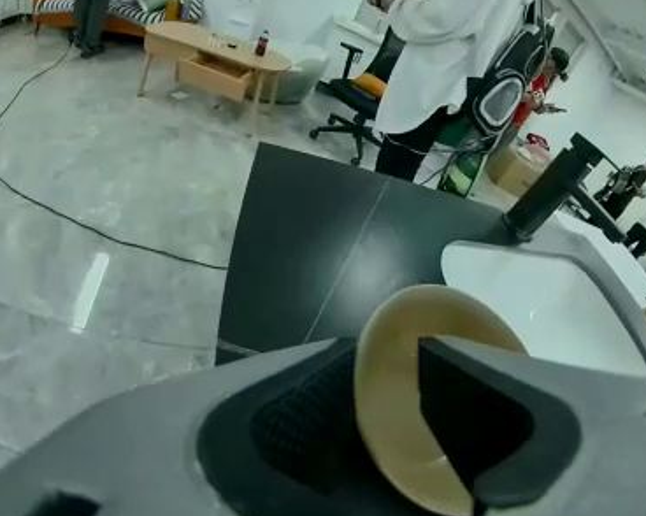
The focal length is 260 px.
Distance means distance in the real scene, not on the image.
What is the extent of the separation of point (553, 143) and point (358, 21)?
3987 mm

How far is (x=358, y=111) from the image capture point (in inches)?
60.88

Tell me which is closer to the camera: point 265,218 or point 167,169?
point 265,218

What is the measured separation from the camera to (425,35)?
51.9 cm

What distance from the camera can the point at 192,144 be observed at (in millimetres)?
1360

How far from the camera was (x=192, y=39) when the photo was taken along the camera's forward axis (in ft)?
3.890

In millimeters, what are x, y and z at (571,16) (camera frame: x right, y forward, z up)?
(3368, 1670, 3374)

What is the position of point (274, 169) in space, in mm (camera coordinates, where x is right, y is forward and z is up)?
(-49, 251, 84)

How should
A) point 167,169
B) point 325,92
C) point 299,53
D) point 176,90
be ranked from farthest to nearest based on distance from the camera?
point 325,92
point 299,53
point 176,90
point 167,169

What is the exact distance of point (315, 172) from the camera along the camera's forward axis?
268 millimetres

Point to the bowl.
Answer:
[402,420]

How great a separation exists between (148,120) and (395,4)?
148.5 centimetres

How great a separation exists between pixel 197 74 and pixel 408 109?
44.99 inches

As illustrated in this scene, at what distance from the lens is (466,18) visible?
432 mm

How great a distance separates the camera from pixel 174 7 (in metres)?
1.506

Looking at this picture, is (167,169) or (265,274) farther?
(167,169)

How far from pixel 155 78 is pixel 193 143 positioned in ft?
2.985

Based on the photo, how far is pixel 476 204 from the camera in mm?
351
